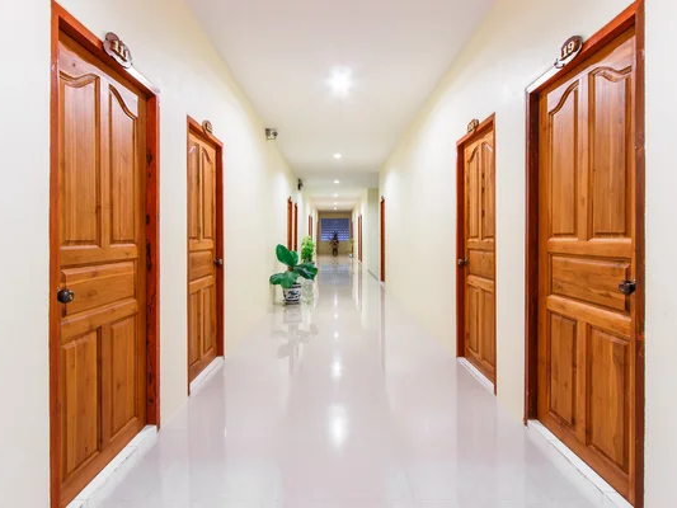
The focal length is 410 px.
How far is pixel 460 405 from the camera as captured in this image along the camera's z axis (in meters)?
2.96

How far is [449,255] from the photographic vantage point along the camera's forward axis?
4355 mm

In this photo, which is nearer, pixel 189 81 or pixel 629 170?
pixel 629 170

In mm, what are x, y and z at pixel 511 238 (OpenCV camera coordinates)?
(1203, -111, 2840)

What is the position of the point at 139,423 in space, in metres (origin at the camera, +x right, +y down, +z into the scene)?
(-1.20, 1.02, 2.49)

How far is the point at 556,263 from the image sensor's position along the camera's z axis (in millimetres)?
2369

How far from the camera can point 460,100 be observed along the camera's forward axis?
3.92m

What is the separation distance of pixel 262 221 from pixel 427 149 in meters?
2.59

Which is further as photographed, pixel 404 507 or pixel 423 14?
pixel 423 14

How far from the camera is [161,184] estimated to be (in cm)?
267

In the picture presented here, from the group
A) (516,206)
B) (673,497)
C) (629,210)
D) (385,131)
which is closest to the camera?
(673,497)

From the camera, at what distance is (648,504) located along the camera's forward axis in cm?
157

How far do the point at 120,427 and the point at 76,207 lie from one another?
1.23 metres

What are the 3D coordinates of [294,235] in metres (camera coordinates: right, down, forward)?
(-1.17, -0.49, 10.85)

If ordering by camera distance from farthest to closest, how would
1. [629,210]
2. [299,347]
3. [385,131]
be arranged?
[385,131]
[299,347]
[629,210]

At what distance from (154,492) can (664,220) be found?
2.47 metres

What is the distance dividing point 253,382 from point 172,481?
141 centimetres

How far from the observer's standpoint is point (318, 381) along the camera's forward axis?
3440 mm

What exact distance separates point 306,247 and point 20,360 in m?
8.85

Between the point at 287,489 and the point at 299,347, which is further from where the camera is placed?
the point at 299,347

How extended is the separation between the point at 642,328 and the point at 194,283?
3080mm

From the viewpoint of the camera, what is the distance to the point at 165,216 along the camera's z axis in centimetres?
274

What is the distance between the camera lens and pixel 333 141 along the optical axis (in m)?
7.26
